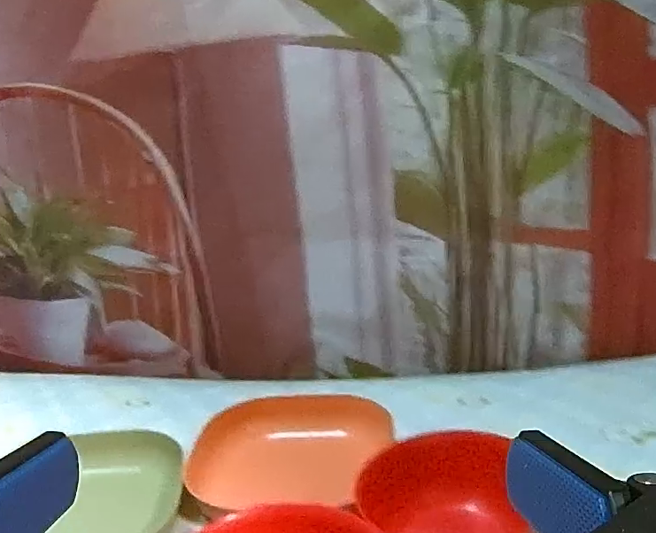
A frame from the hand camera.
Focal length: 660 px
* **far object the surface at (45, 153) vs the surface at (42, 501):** The surface at (45, 153)
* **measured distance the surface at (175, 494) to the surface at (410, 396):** 9.3 inches
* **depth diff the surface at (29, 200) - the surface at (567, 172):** 4.5 inches
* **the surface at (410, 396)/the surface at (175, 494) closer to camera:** The surface at (175, 494)
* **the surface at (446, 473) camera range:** 16.1 inches
